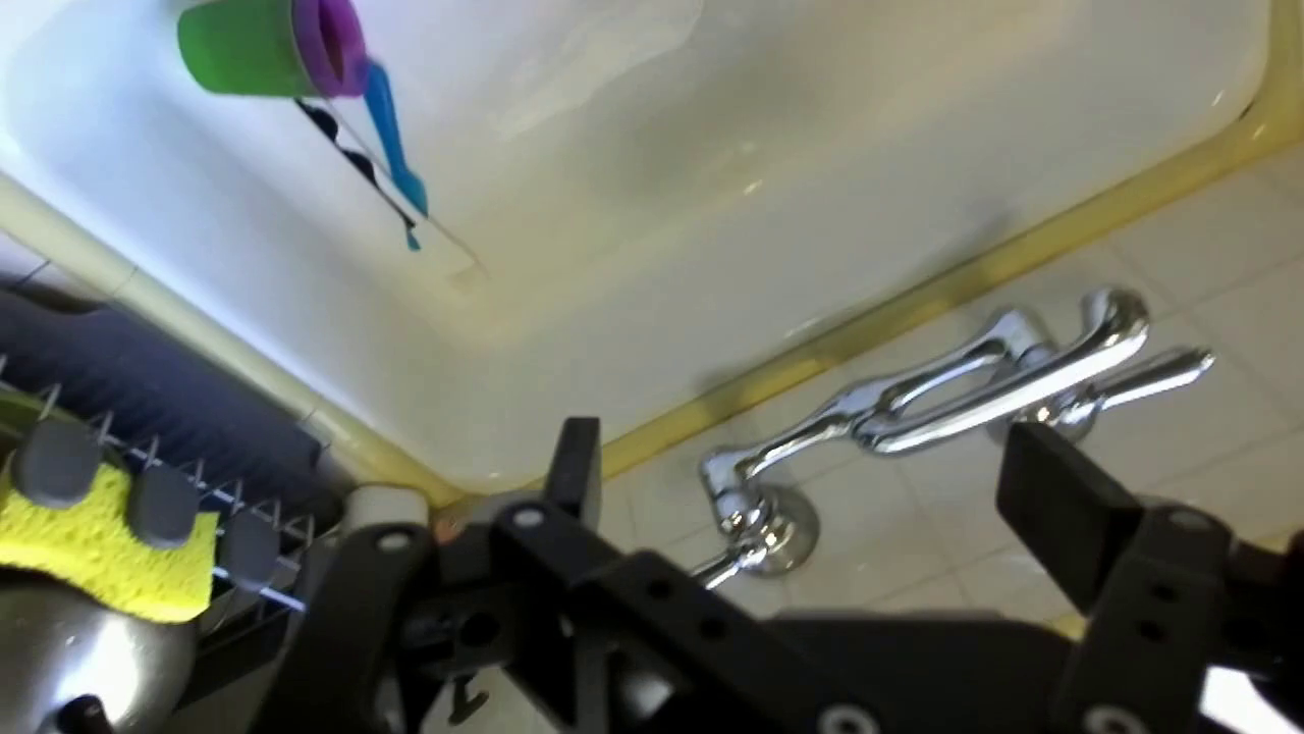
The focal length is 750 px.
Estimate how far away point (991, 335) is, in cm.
54.4
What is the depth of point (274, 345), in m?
0.553
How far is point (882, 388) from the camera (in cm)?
56.2
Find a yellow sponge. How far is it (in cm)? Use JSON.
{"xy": [74, 543], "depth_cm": 39.7}
